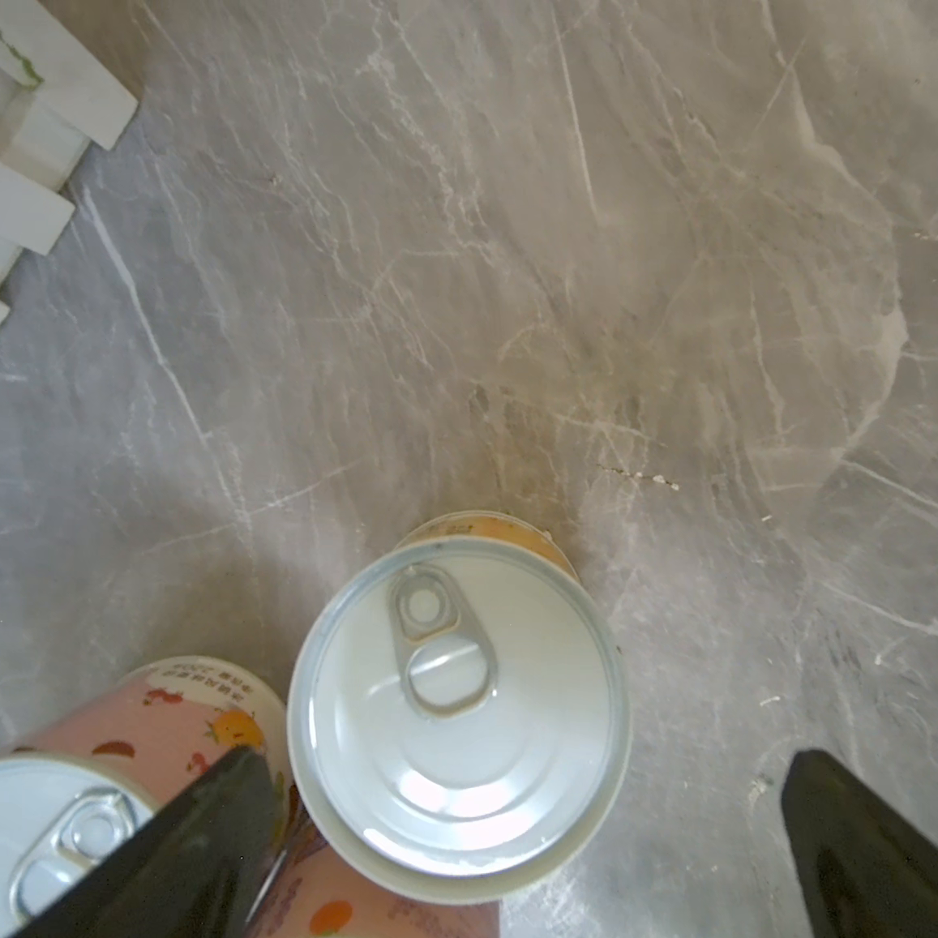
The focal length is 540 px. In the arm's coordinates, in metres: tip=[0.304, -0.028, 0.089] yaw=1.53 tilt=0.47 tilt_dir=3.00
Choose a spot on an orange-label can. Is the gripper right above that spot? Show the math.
Orange-label can: pixel (455, 706)
Going straight down, the gripper lands at: (513, 714)
Error right in the picture: about -0.013 m
Error up in the picture: about 0.001 m
Picture right, in the arm's axes = (cos(yaw), sin(yaw)) = (cos(1.53), sin(1.53)) = (0.041, 0.999)
Picture up, in the arm's axes = (-sin(yaw), cos(yaw)) = (-0.999, 0.041)
Move = error right * picture right + error up * picture up = -0.013 * (0.041, 0.999) + 0.001 * (-0.999, 0.041) = (-0.002, -0.013) m
Goal = tip + move = (0.304, -0.028) + (-0.002, -0.013) = (0.302, -0.041) m
Length of the move = sqrt((-0.002)^2 + (-0.013)^2) = 0.013 m
Lined up (within 0.02 m)? 0.013 < 0.02, so yes
